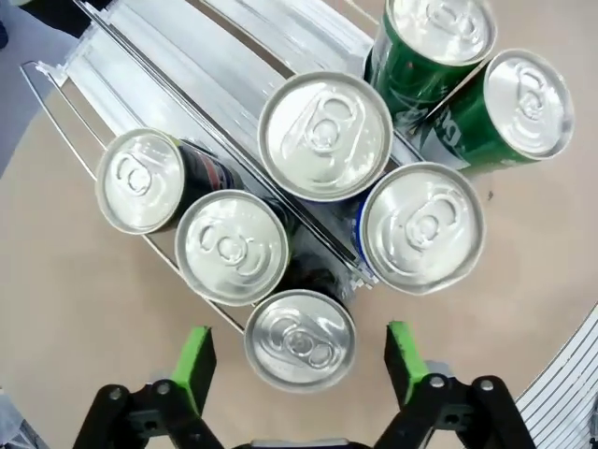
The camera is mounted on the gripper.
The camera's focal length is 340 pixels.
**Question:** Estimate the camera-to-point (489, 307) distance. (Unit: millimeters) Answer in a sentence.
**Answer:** Point (489, 307) lies at roughly 263 mm from the camera.

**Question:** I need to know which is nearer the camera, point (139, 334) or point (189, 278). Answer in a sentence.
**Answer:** Of point (139, 334) and point (189, 278), the shallower in depth is point (189, 278).

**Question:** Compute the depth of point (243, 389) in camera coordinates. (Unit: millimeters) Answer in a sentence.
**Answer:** The camera sees point (243, 389) at a depth of 282 mm.

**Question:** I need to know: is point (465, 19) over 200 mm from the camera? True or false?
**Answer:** False.

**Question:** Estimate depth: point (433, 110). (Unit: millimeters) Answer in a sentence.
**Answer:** From where the picture was taken, point (433, 110) is about 192 mm away.

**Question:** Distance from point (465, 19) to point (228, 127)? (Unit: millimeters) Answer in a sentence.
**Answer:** The vector from point (228, 127) to point (465, 19) has a length of 198 mm.

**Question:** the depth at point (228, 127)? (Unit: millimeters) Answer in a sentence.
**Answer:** The depth of point (228, 127) is 263 mm.

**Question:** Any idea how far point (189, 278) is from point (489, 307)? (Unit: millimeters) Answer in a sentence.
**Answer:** A string stretched from point (189, 278) to point (489, 307) would measure 253 mm.

